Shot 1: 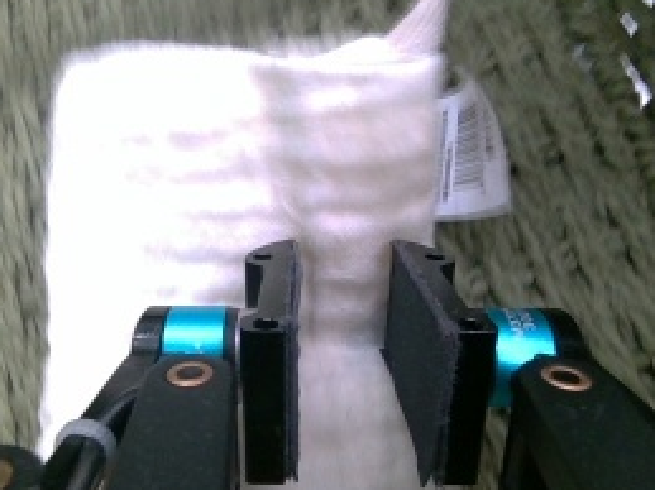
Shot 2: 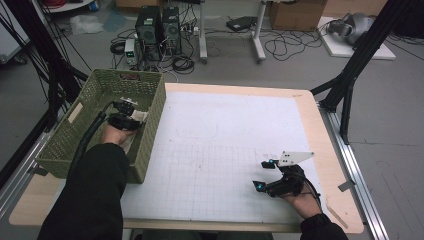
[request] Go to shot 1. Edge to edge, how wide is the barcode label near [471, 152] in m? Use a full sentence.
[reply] Side to side, the width of the barcode label near [471, 152] is about 0.014 meters.
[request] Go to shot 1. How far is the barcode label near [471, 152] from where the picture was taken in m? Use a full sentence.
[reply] The camera sees the barcode label near [471, 152] at a depth of 0.128 meters.
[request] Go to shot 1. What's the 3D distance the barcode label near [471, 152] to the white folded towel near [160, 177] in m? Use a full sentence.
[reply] The distance from the barcode label near [471, 152] to the white folded towel near [160, 177] is 0.074 meters.
